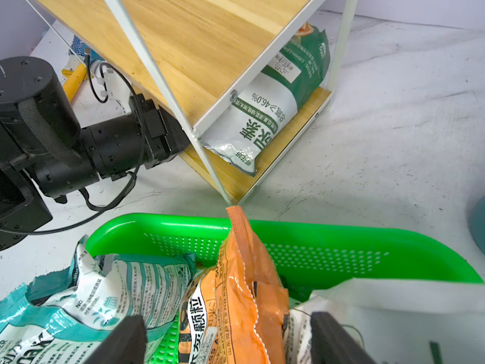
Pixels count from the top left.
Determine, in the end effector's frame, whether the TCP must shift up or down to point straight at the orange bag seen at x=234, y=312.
down
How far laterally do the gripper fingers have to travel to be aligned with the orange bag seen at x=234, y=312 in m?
0.006 metres to the right
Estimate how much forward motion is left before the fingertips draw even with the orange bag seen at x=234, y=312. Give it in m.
0.057 metres
